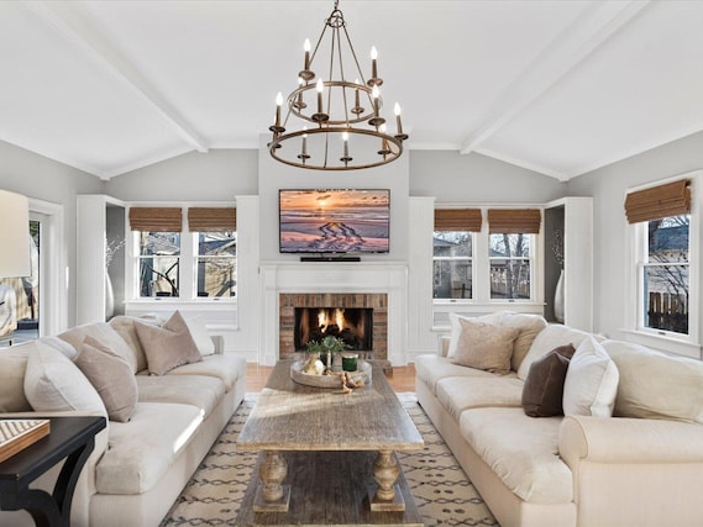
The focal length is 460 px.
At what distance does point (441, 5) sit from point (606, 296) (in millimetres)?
4053

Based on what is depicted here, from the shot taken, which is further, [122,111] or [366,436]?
[122,111]

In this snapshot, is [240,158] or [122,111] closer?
[122,111]

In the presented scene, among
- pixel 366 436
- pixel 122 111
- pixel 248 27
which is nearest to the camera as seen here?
pixel 366 436

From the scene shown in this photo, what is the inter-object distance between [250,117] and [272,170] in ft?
2.37

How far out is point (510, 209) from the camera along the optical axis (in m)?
6.32

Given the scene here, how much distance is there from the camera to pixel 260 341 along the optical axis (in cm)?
562

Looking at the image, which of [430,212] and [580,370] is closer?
[580,370]

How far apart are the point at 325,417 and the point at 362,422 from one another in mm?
198

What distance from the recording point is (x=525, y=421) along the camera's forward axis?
2.44 meters

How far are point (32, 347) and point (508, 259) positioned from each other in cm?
568

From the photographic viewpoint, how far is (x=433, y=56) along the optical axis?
379cm

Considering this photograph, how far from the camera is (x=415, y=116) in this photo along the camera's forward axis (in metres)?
5.14

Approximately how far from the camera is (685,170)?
4.33 meters

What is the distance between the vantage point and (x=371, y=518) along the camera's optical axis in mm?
1965

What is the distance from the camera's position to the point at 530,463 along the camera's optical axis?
6.41ft

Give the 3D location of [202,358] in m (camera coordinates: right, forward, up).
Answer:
(-1.23, 3.72, -0.78)

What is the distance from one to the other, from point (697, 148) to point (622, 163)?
1024 mm

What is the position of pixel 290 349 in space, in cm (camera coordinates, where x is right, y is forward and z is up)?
(-74, 553, -105)

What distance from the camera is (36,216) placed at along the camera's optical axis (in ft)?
16.2

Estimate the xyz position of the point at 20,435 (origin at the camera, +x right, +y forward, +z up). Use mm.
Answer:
(-1120, 1512, -581)

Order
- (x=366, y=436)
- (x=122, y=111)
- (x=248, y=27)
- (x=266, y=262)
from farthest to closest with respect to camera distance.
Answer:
(x=266, y=262)
(x=122, y=111)
(x=248, y=27)
(x=366, y=436)

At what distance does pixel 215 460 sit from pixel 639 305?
4592mm
